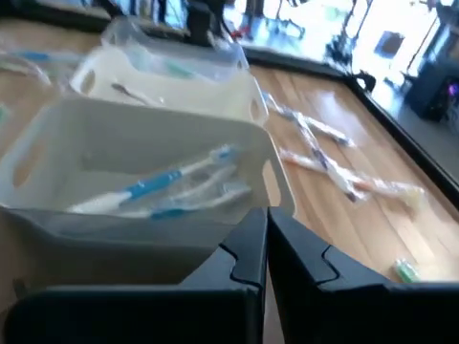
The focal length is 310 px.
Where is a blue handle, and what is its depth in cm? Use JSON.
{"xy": [150, 185], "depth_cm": 25.2}
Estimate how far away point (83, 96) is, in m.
0.270
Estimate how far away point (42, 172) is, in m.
0.249
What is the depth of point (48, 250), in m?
0.180
